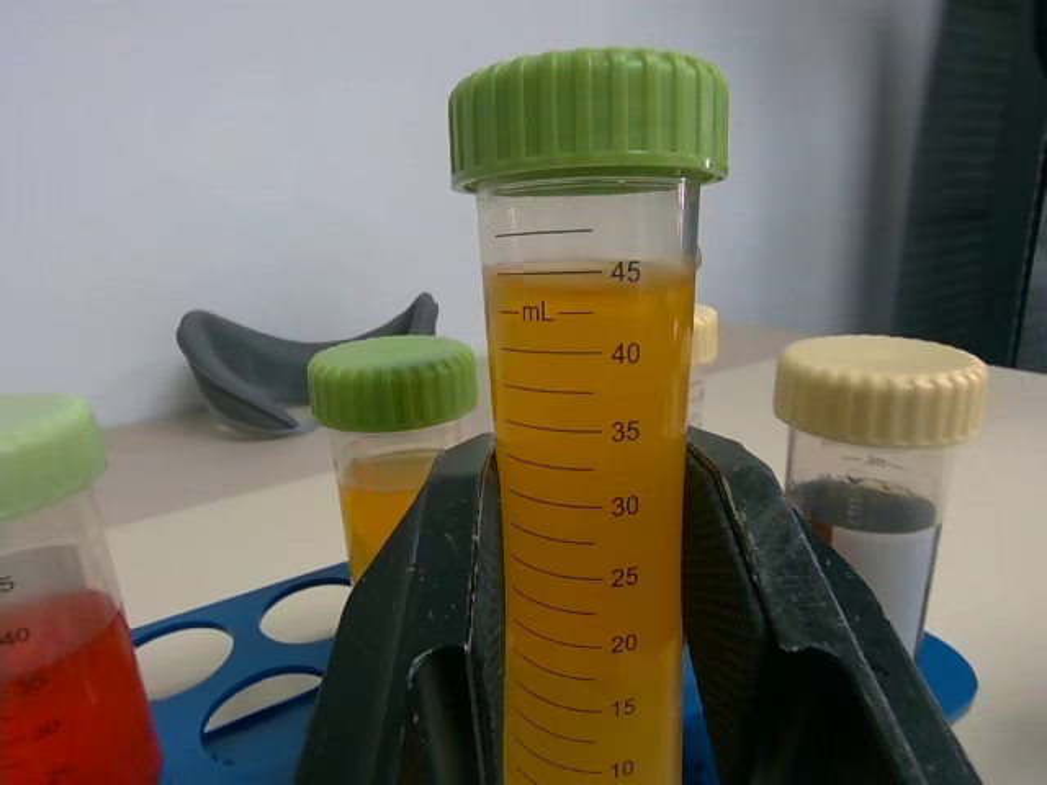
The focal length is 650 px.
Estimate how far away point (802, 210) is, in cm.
88.7
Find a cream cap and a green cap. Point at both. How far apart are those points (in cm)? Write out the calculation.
Cream cap: at (874, 391), depth ~ 13.3 cm
Green cap: at (583, 110), depth ~ 6.9 cm
Difference in the image plane ~ 7.3 cm
Depth difference = 13.3 - 6.9 = 6.4 cm
Distance = sqrt(difference in the image plane**2 + depth difference**2) = sqrt(7.3**2 + 6.4**2) = 9.7 cm
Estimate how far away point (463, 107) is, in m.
0.08
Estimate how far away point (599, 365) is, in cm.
7.7
